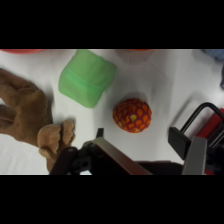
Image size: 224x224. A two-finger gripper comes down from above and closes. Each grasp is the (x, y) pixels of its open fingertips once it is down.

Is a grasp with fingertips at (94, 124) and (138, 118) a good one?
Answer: No

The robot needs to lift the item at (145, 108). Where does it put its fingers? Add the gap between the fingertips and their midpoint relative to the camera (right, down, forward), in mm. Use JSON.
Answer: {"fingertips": [[110, 122], [153, 105]], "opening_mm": 90, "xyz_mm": [38, 2, 242]}

